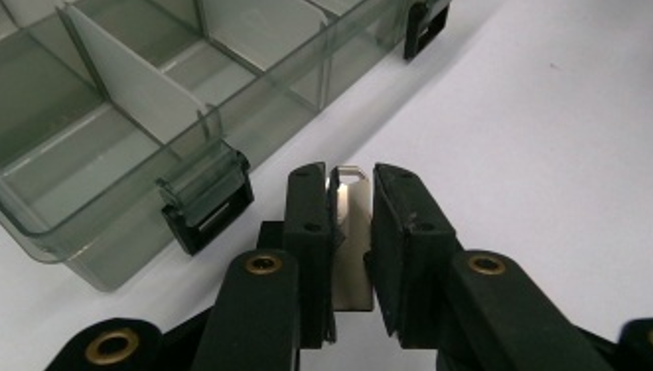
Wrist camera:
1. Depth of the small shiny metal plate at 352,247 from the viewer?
3.7in.
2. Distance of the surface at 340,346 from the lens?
Maybe 4.7in.
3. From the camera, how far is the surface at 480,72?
About 7.3in from the camera.
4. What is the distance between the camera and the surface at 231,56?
Estimated at 7.0in.
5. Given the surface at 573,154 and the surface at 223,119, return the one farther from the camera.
It's the surface at 573,154.
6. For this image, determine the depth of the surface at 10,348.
The camera is 4.5in from the surface at 10,348.
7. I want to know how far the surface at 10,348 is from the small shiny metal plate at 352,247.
About 3.9in, straight-line.
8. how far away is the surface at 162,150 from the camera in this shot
Close to 4.0in.
